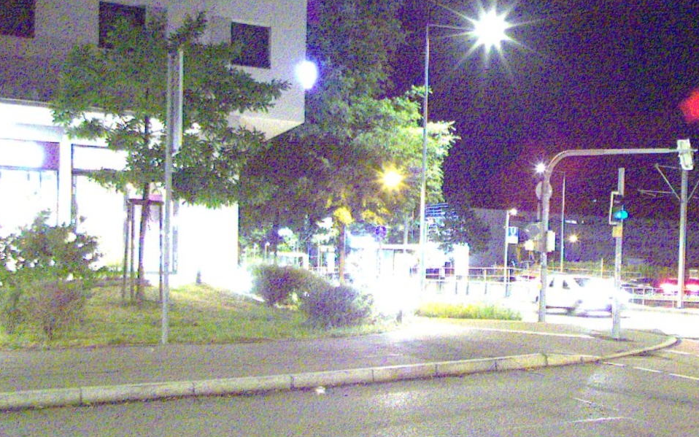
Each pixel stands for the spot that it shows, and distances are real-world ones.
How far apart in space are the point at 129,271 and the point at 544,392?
11608mm

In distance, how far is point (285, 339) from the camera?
10.0 metres

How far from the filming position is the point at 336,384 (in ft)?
26.5

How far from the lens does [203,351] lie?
29.5 feet

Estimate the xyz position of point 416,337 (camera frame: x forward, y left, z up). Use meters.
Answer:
(10.73, -1.03, -1.73)

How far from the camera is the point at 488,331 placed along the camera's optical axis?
12430 millimetres

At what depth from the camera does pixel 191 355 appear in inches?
341

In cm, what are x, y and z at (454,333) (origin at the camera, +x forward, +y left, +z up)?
(1160, -172, -180)

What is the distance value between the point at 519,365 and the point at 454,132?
26.2 meters

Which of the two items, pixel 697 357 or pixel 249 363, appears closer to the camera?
pixel 249 363

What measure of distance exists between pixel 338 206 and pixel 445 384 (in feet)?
72.9

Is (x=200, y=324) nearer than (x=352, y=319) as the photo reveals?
Yes

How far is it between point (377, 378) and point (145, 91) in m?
9.65

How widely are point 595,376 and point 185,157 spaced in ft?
26.8

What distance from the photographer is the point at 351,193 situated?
1243 inches

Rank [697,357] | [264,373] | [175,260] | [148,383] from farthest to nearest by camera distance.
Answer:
1. [175,260]
2. [697,357]
3. [264,373]
4. [148,383]

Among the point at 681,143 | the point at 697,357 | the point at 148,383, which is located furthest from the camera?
the point at 681,143

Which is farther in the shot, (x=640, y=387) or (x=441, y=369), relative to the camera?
(x=441, y=369)

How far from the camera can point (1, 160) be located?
64.2 feet

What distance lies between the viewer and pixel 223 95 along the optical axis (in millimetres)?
14978

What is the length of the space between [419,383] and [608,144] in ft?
57.4

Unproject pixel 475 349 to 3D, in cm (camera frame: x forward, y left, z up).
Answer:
(998, -178, -178)

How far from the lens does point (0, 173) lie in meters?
19.8
